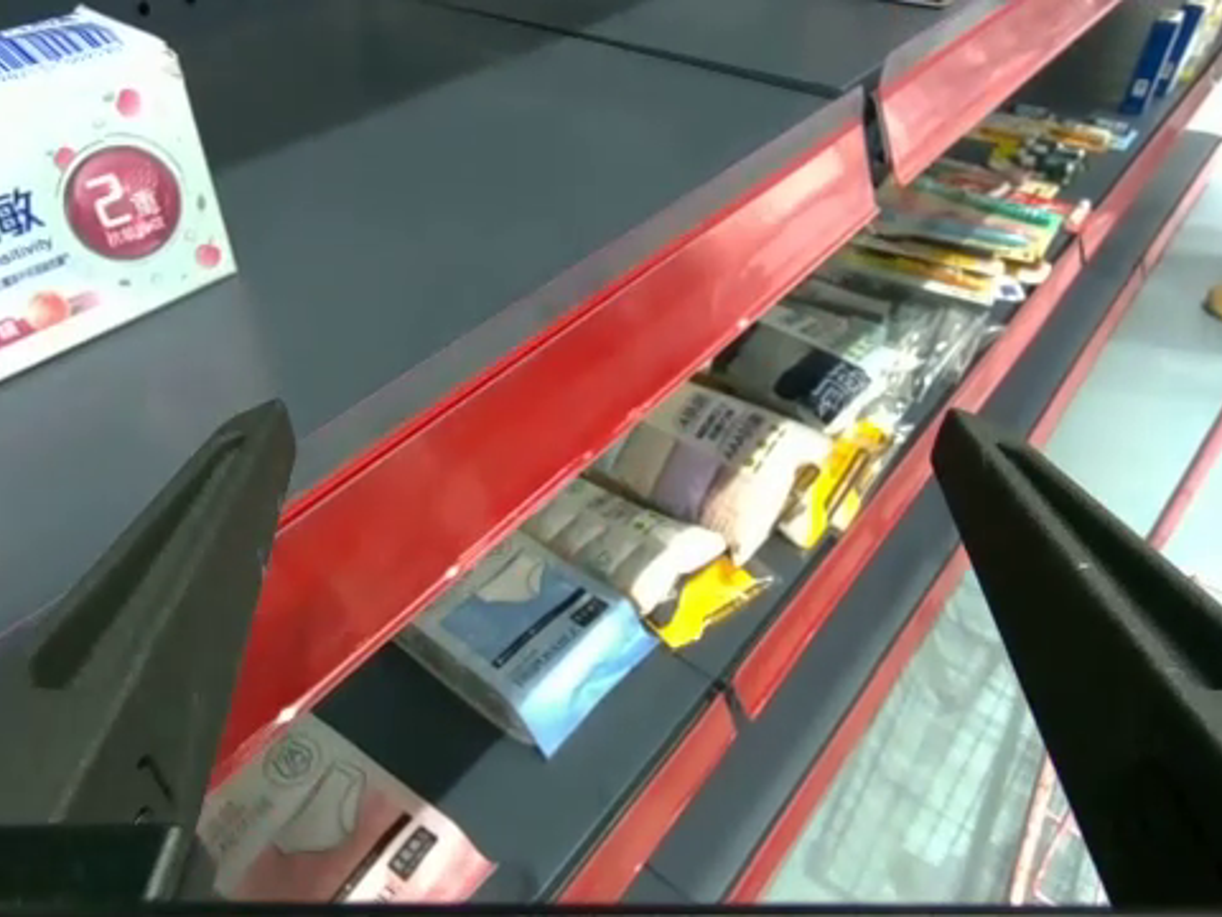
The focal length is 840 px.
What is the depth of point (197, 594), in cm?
9.7
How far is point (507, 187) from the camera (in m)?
0.28
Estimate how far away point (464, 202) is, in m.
0.27
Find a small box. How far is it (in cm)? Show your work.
Position in the image: (533, 638)
Edges: (468, 702), (587, 576)
Size in the image = sqrt((587 - 468)^2 + (702 - 576)^2) = 173 px
Real size ≈ 12.6 cm
Depth = focal length * real size / size in the image = 840 * 12.6 / 173 = 61.2 cm
